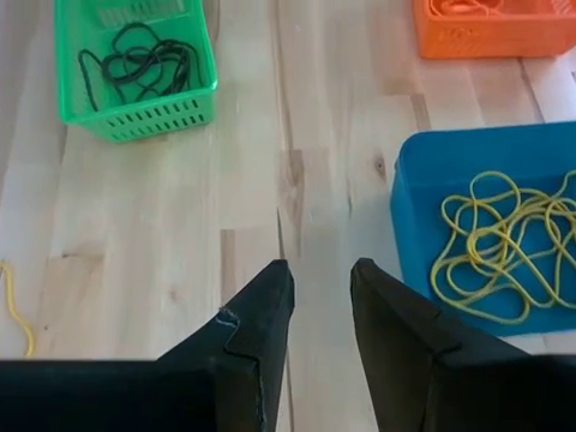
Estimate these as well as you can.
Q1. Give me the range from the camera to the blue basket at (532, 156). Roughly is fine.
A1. 279 millimetres

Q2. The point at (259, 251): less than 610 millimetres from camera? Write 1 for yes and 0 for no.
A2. 1

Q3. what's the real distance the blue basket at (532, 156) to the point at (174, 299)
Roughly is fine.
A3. 276 millimetres

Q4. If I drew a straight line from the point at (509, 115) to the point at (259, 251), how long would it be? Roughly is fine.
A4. 236 millimetres

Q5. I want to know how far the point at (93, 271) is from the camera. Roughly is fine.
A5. 289 millimetres

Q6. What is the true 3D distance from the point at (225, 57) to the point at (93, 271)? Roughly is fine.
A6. 214 millimetres

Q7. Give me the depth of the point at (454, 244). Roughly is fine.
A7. 284 millimetres

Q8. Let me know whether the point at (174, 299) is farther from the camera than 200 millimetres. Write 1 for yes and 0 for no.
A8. 1

